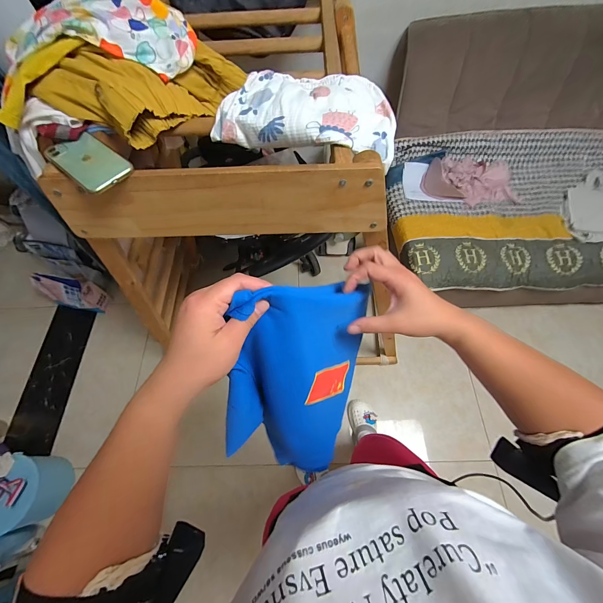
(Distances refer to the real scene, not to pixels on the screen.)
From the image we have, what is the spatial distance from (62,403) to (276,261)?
4.481 feet

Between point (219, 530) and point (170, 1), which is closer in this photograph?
point (170, 1)

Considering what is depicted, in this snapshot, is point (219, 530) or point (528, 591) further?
point (219, 530)

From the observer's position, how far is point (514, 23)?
1.153 metres

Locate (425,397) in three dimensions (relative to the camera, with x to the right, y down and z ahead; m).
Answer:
(0.597, 0.463, 1.395)

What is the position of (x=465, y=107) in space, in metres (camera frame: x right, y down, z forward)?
(0.797, -0.946, 1.407)

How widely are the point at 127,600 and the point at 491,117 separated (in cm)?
197.1

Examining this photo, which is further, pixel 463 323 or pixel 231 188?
pixel 231 188

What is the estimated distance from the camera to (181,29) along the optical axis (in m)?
0.510

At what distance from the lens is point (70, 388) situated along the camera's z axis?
140.5cm

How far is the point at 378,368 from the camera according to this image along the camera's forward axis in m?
1.456

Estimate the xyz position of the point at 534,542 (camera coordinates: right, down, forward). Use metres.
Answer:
(0.173, 0.179, 0.214)

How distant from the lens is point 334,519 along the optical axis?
243mm

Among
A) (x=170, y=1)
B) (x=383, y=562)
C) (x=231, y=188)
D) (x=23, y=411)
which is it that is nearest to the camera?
(x=383, y=562)

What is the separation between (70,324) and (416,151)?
77.09 inches

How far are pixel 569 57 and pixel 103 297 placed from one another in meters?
2.444

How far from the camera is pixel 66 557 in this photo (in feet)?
0.697

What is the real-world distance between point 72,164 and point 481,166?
1691 mm

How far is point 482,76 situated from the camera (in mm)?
1305

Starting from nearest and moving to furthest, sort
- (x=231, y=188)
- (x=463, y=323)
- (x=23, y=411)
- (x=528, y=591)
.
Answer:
(x=528, y=591) < (x=463, y=323) < (x=231, y=188) < (x=23, y=411)

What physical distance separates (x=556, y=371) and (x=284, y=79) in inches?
23.52

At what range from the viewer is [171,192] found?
48.1 cm

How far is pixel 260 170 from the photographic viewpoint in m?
0.441
